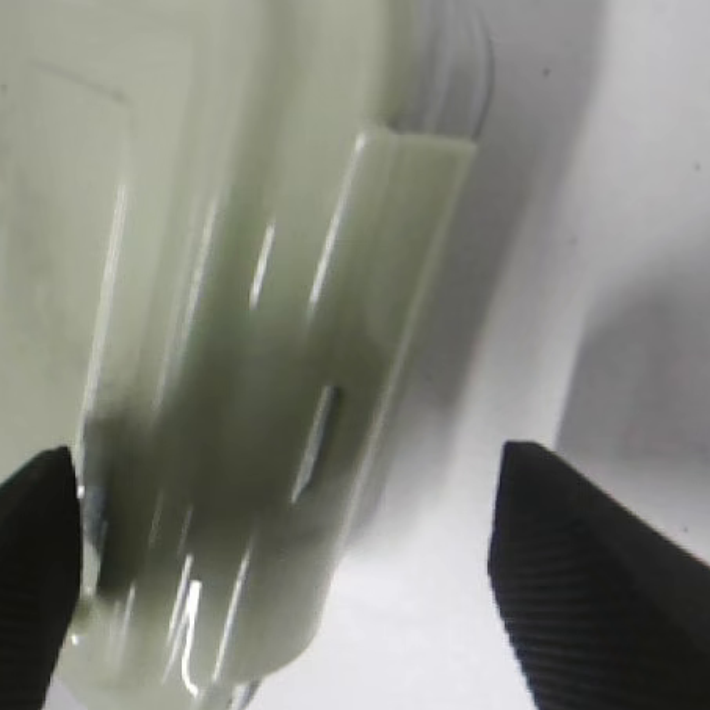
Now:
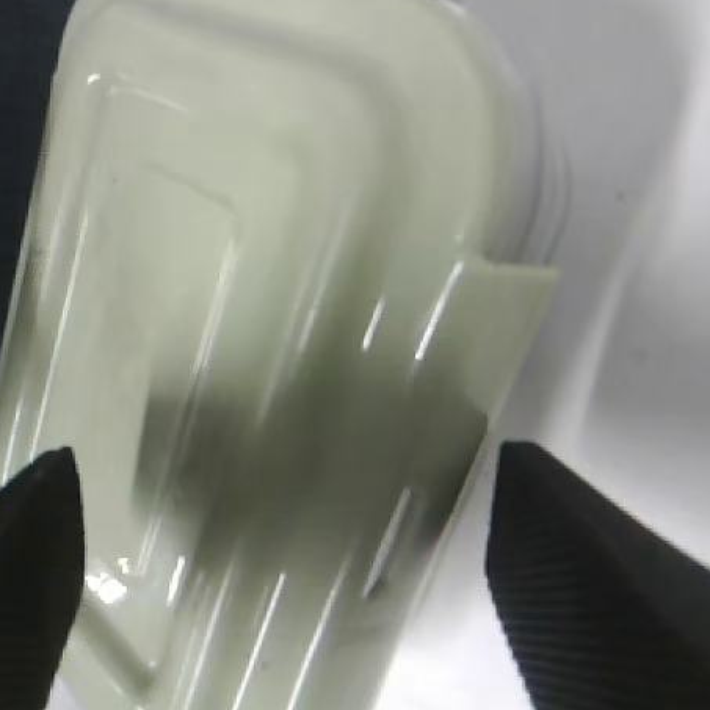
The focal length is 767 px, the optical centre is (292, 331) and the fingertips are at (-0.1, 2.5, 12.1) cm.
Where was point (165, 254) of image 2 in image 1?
[64, 162]
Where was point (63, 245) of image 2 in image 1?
out of view
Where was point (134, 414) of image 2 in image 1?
[48, 340]
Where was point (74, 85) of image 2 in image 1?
out of view
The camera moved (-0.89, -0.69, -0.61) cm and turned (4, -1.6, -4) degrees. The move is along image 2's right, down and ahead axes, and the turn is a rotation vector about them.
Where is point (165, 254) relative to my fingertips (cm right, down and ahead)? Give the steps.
Same point in image 1: (64, 162)
Lens distortion: small
Corrected for the turn = (64, 162) rotated by (-4, 1.6, 4) degrees = (100, 204)
Parallax in x = 100 - 165 = -65 px
Pixels from centre = 100 - 292 = -192 px
Depth = (focal length · move right - pixels from centre · move ahead) / parallax = (767 · (-0.89) - (-192) · (-0.61)) / (-65) = (-682.63 - 117.12) / (-65) = -799.75 / (-65) = 12.3 cm
Right of the camera = (x - centre x) · depth / focal length = (165 - 292) · 12.3 / 767 = -2.0 cm
Down from the camera = (y - centre y) · depth / focal length = (254 - 331) · 12.3 / 767 = -1.2 cm
Offset = (right, down, depth) - fingertips = (-2.0, -1.2, 12.3) - (-0.1, 2.5, 12.1) = (-1.9, -3.7, 0.2) cm
Would the fingertips close on that exact spot? no
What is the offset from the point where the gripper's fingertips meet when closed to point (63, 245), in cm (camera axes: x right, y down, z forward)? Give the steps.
Same point in image 1: out of view, so can't triangulate
Depth by eye ≈ 14.1 cm
Right of the camera = (x - centre x) · depth / focal length = (63 - 292) · 14.1 / 767 = -4.2 cm
Down from the camera = (y - centre y) · depth / focal length = (245 - 331) · 14.1 / 767 = -1.6 cm
Offset = (right, down, depth) - fingertips = (-4.2, -1.6, 14.1) - (-0.1, 2.5, 12.1) = (-4.1, -4.1, 2.0) cm
Would the fingertips close on that exact spot? no
